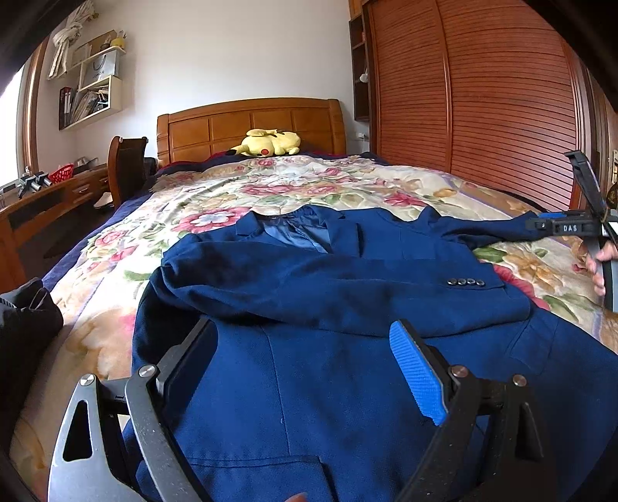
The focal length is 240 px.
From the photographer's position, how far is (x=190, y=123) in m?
1.37

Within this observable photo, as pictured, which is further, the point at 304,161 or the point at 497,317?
the point at 304,161

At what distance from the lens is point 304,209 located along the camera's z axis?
1.693ft

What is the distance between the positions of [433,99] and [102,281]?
4.694 ft

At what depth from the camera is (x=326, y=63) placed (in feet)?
4.74

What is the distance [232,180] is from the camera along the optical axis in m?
1.06

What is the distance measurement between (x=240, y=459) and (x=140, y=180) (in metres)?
1.44

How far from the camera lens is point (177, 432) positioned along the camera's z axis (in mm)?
117

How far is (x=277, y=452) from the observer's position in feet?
0.36

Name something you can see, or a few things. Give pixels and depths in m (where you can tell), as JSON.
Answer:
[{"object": "black garment", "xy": [28, 313]}, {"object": "floral bedspread", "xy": [270, 192]}, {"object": "headboard", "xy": [251, 123], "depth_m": 1.481}, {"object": "desk", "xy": [50, 192]}, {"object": "blue jacket", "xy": [328, 309], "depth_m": 0.223}, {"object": "yellow plush toy", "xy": [270, 144], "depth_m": 1.386}]

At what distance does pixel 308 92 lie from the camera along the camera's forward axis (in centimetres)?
154.3

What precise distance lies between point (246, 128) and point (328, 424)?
1.76 m

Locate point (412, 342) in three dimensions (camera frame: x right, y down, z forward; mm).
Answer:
(47, 35, 89)

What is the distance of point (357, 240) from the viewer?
371 millimetres

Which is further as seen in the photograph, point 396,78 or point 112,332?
point 396,78

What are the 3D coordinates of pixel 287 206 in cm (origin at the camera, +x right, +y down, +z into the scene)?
(-3.8, -13.6, 60.4)

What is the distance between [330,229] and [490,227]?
33.3 centimetres

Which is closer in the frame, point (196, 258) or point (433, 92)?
point (196, 258)
